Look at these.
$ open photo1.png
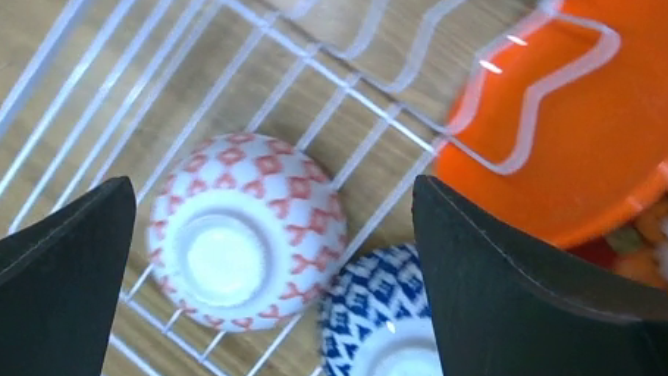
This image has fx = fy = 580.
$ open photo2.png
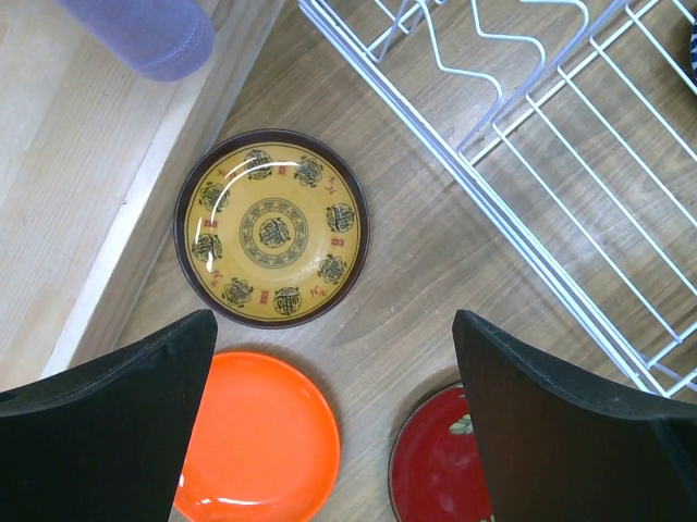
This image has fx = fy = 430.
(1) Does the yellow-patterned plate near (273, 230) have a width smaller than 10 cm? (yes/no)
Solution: no
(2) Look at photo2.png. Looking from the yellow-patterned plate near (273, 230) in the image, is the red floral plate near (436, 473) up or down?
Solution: down
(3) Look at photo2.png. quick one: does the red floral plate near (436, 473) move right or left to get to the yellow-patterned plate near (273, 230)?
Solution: left
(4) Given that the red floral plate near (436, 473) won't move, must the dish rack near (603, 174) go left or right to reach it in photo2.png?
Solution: left
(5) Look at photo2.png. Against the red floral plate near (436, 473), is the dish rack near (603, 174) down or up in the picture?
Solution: up
